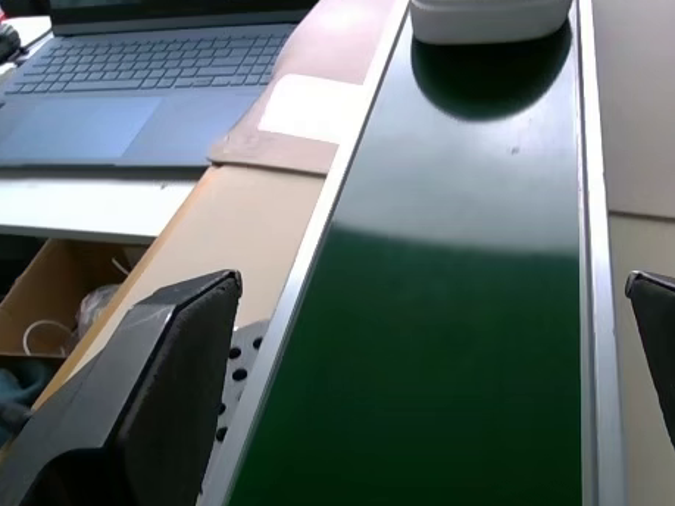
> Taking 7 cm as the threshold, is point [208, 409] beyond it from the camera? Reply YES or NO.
YES
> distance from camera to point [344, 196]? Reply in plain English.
That's 21 cm.
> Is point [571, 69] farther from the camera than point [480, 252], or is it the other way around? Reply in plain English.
My answer is point [571, 69].
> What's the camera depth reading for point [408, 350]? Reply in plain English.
Roughly 16 cm from the viewpoint.
